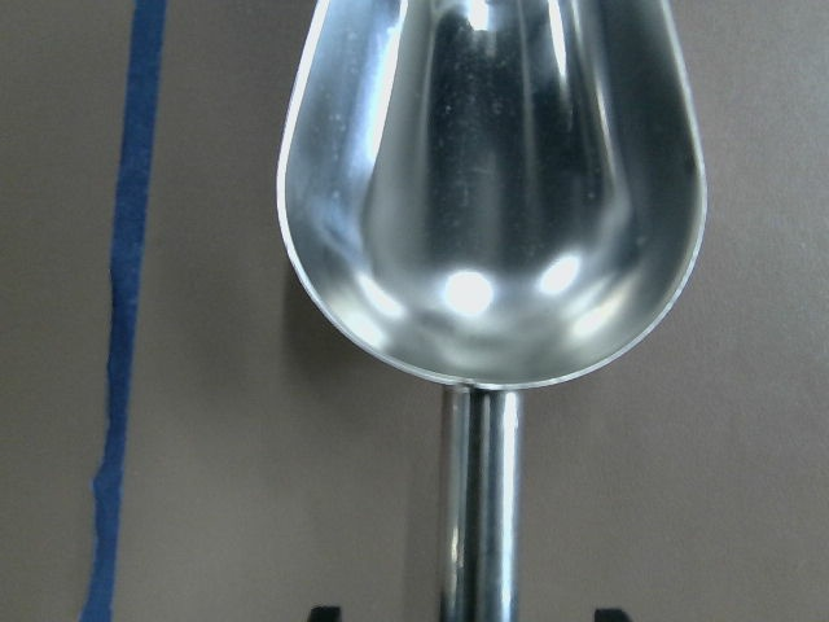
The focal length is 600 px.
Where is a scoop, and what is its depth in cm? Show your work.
Location: (492, 195)
Endpoints: (323, 311), (667, 311)
Span in pixels = 667 - 323 = 344 px
Physical span ~ 8.3 cm
Distance = focal length * physical span / span in pixels = 600 * 8.3 / 344 = 14.5 cm
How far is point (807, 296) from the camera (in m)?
0.18
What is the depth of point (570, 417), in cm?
18.2
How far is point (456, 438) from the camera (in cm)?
15.5
